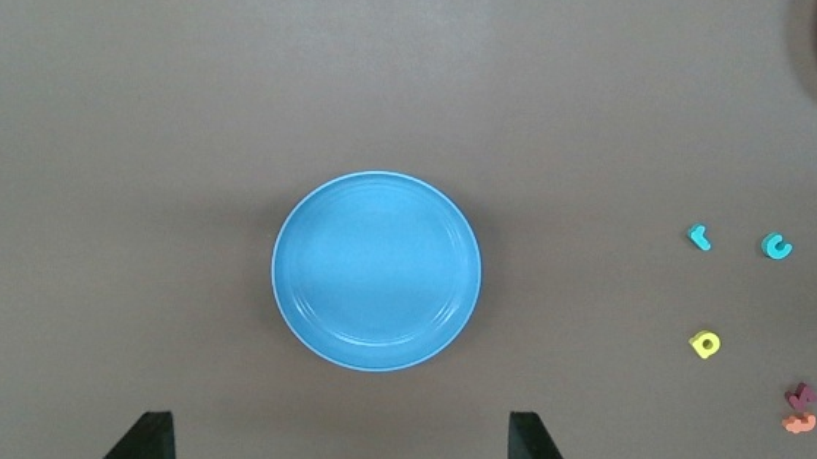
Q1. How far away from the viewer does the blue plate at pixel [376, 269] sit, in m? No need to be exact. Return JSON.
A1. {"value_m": 0.56}

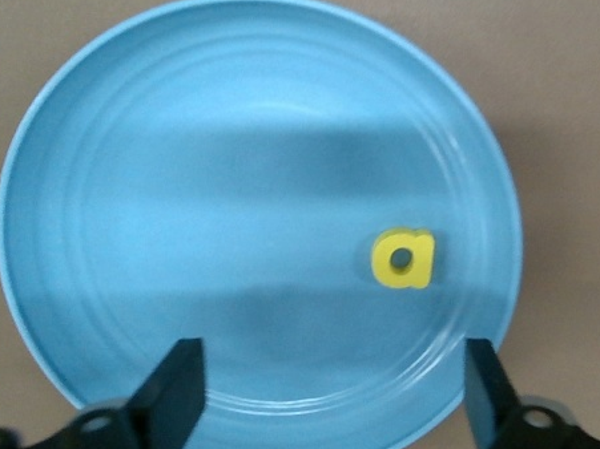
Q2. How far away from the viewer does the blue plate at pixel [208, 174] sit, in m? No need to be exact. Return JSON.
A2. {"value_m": 0.21}

